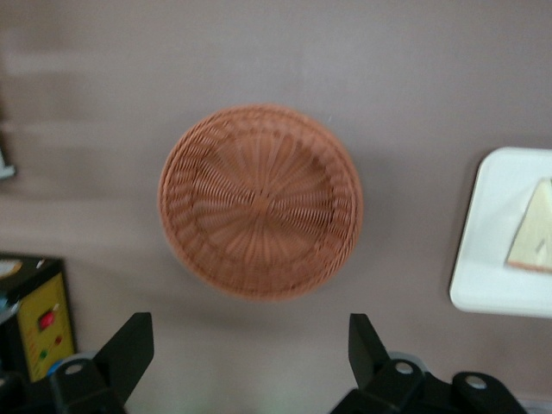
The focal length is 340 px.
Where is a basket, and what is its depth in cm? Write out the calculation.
Position in the image: (260, 201)
Endpoints: (158, 202), (362, 202)
Size in pixels = 362 − 158 = 204 px
True size ≈ 29.0 cm
Distance from the camera = focal length × true size ÷ size in pixels = 340 × 29.0 ÷ 204 = 48.3 cm
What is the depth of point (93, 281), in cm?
60.1
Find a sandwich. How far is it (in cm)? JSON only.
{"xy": [536, 234], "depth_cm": 51.1}
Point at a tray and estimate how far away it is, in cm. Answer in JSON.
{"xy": [495, 234], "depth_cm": 51.6}
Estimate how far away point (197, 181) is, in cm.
51.3
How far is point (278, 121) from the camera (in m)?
0.447
